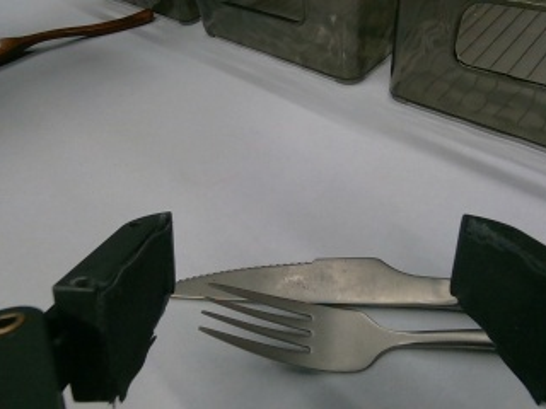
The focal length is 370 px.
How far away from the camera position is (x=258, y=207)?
0.581 feet

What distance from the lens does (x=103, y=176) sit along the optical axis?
20.9 centimetres

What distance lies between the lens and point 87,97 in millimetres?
267

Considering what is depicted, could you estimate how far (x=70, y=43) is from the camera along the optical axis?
1.095ft

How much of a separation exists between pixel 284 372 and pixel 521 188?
128 mm

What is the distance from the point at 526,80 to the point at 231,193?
0.465 feet

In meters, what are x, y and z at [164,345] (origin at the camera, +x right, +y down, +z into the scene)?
(-0.041, 0.053, 0.141)

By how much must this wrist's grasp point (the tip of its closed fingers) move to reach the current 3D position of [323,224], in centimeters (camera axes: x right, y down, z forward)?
(1.3, 0.2, 5.2)

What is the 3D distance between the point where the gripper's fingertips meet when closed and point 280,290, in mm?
45

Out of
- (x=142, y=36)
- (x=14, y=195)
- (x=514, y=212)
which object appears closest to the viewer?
(x=514, y=212)

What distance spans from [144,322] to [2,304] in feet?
0.432

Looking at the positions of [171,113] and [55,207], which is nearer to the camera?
[55,207]

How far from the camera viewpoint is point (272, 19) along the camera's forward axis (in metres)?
0.236

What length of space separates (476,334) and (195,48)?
0.268m

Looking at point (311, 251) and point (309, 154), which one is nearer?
point (311, 251)

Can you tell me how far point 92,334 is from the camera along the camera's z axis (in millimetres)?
61

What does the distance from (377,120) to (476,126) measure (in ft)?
0.163

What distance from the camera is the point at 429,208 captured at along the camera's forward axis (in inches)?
6.34

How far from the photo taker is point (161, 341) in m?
0.141

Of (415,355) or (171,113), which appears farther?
(171,113)

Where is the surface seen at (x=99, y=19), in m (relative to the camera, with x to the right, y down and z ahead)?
(-0.168, -0.180, 0.359)

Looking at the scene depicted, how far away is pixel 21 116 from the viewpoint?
0.870 feet

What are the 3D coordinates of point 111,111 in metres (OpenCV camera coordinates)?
(-0.109, -0.063, 0.250)

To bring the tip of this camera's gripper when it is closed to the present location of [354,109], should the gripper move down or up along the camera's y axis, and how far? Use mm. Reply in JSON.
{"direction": "up", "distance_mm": 61}

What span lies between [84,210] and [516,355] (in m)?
0.193

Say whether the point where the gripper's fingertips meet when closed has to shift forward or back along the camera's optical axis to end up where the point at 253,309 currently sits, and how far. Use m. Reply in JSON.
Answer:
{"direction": "forward", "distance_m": 0.031}

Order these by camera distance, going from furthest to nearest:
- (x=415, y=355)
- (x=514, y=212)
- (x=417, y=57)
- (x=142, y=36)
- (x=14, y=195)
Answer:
(x=142, y=36), (x=14, y=195), (x=417, y=57), (x=514, y=212), (x=415, y=355)
